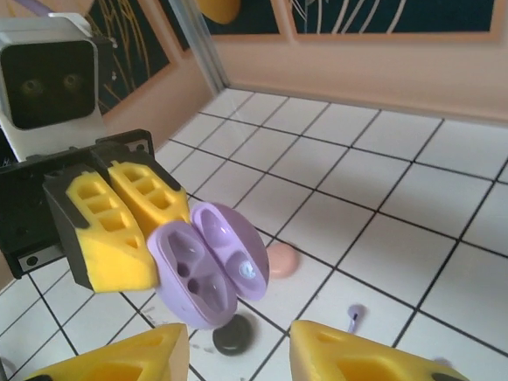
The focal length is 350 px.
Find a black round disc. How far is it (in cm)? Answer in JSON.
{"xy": [233, 339], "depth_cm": 39.9}
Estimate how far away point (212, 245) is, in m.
0.152
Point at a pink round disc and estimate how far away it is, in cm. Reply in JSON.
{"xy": [282, 256], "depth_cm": 44.4}
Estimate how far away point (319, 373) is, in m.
0.065
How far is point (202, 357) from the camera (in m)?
0.415
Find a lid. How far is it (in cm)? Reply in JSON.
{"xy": [234, 241], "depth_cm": 14.2}
